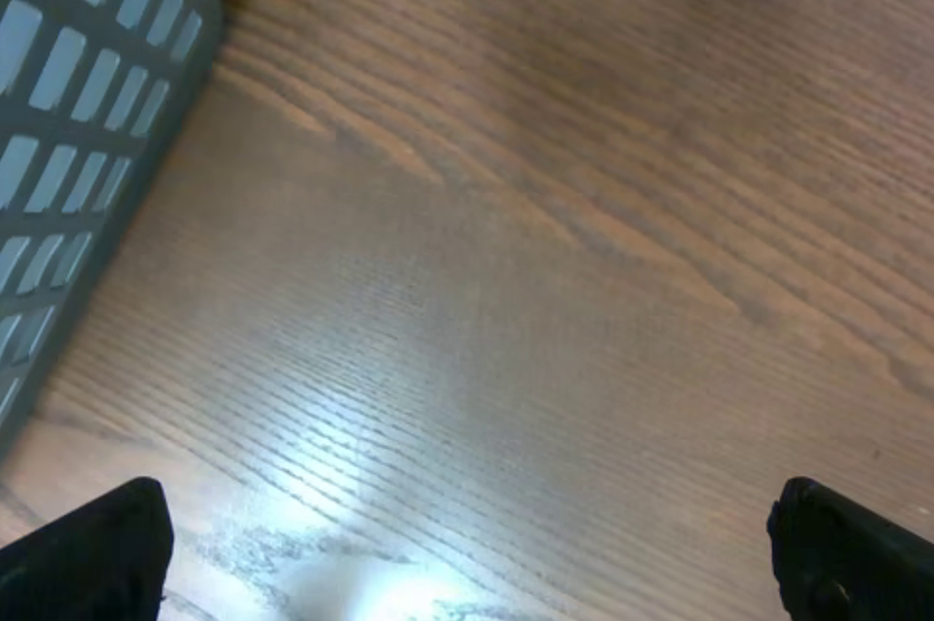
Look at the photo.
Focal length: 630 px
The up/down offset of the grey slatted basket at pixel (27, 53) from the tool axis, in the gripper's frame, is 5.6cm up.
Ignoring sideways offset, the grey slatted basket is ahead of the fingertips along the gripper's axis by 11.8cm.
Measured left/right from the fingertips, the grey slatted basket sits 12.4cm to the left.
